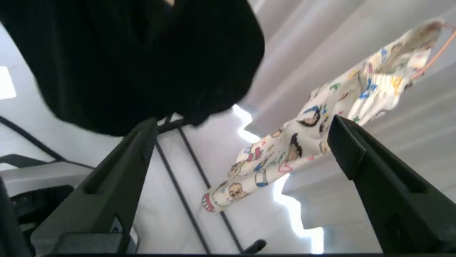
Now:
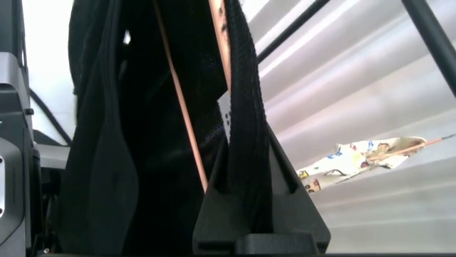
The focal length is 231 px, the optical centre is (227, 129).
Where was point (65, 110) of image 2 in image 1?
[44, 127]
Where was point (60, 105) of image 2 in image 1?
[38, 123]
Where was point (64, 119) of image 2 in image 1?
[44, 136]
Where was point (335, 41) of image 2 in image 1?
out of view
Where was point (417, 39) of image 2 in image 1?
out of view
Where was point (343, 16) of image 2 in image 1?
out of view
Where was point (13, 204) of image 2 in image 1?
out of view
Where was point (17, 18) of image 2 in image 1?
out of view
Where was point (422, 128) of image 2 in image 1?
hidden
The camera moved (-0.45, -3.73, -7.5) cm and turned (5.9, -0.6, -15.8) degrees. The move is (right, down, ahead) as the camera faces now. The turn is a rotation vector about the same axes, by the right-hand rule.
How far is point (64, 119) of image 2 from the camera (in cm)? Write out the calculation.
Match in image 1: (44, 136)
Lens distortion: small
Without the rotation = (44, 136) rotated by (-5.9, 0.6, 15.8) degrees = (50, 110)
Disparity in x = 50 - 64 = -14 px
Pixels from centre = 50 - 227 = -177 px
Depth = (focal length * move right - pixels from centre * move ahead) / disparity = (231 * (-0.45) - (-177) * (-7.5)) / (-14) = (-103.95 - 1327.5) / (-14) = -1431.45 / (-14) = 102.2 cm
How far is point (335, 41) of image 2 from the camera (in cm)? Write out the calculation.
Match in image 1: out of view, so can't triangulate
Estimated depth ≈ 101.0 cm
